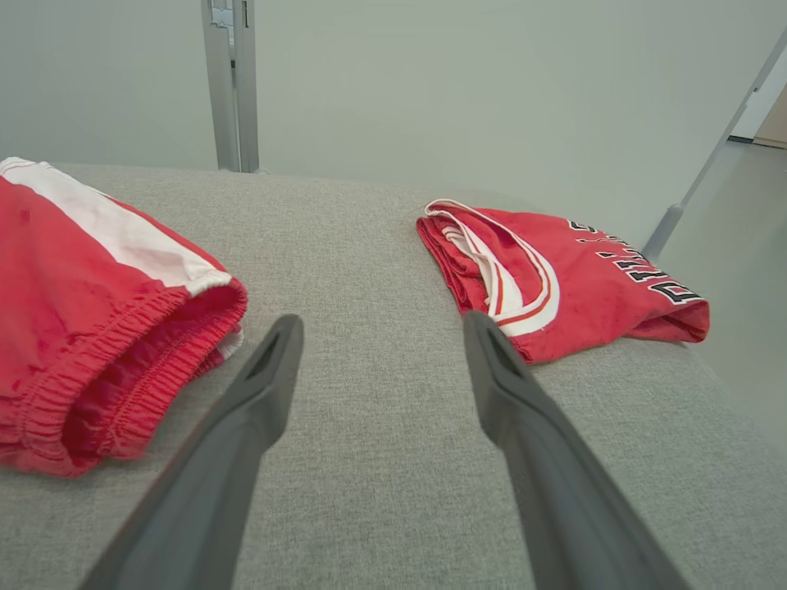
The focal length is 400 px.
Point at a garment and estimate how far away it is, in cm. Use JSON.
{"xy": [570, 289], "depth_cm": 29.9}
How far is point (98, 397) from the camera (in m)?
0.160
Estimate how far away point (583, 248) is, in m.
0.346
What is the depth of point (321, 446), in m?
0.195
